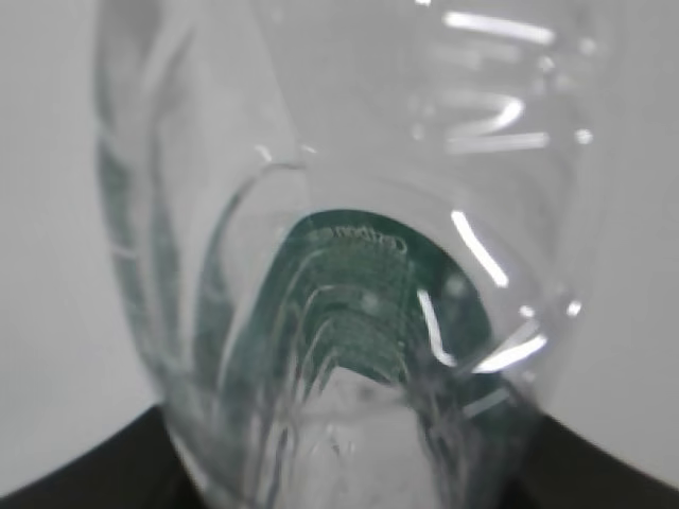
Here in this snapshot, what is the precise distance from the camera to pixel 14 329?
0.259m

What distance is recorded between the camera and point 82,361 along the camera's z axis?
0.312 metres

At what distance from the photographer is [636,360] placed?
30.6cm

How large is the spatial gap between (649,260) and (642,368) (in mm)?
63

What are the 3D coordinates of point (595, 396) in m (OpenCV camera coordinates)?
(0.149, 0.095, 0.309)

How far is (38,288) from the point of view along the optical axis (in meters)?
0.278

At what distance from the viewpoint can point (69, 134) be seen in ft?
1.000

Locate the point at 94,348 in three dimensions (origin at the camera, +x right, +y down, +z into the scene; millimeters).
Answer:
(-153, 70, 325)

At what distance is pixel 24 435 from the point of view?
0.261 m

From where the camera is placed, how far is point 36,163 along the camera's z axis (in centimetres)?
28.1

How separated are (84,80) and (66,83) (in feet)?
0.033

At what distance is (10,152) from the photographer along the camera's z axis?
26.4 cm

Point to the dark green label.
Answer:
[361, 309]

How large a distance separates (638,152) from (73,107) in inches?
13.14

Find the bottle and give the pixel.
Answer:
(349,265)
